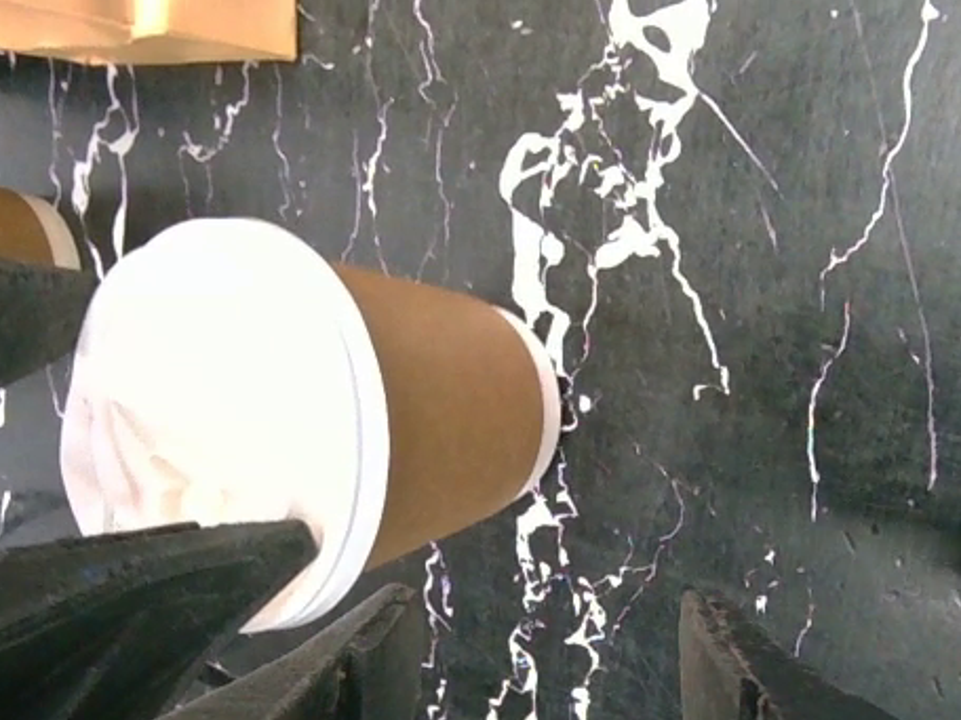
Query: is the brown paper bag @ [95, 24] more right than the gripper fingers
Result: No.
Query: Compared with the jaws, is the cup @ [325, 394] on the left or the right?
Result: left
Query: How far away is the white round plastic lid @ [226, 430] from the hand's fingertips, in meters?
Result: 0.083
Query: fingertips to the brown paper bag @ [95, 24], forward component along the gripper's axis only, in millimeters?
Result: 166
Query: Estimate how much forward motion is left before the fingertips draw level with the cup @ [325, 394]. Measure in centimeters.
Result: 4.6
